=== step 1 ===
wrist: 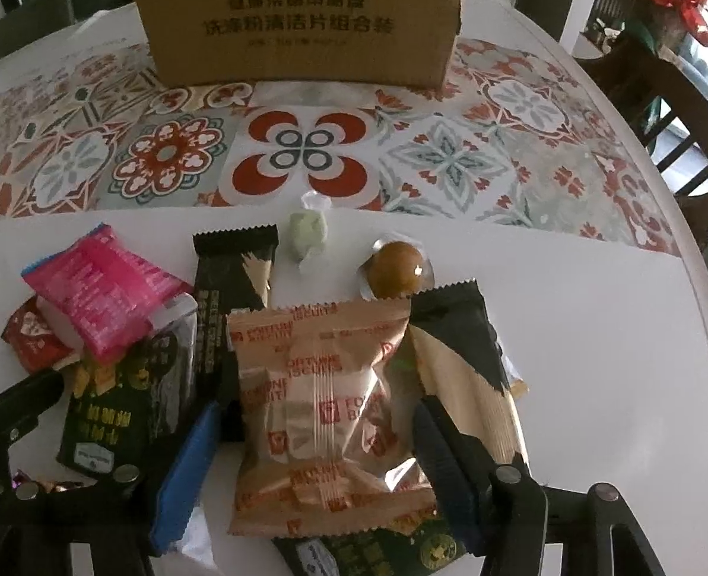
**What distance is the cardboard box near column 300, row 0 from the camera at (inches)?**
Close to 7.4 inches.

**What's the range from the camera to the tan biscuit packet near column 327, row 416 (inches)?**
Close to 3.9 inches.

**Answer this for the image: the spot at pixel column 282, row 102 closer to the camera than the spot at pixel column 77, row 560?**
no

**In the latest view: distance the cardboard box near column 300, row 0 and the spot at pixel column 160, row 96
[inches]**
Straight line: 5.6 inches.

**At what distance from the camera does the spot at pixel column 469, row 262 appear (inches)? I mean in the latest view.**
It's roughly 6.9 inches from the lens.

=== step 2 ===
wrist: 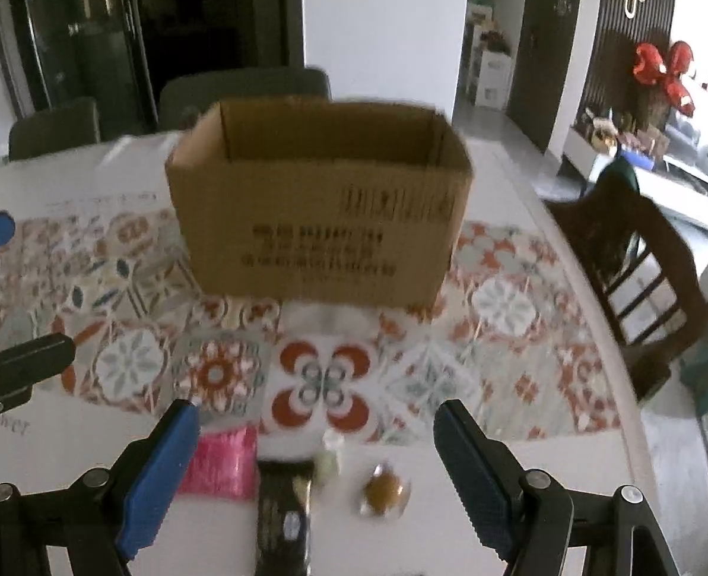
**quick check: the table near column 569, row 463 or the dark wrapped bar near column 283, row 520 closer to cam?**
Looks like the dark wrapped bar.

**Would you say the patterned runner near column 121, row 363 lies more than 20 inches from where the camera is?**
no

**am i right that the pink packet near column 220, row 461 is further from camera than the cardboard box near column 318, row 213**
no

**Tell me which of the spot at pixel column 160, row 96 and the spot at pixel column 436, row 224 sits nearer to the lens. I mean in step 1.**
The nearer one is the spot at pixel column 436, row 224.

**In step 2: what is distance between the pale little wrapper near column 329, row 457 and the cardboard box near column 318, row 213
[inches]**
6.9 inches or so.

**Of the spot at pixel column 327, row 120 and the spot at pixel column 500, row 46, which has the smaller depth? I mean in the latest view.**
The spot at pixel column 327, row 120, I think.

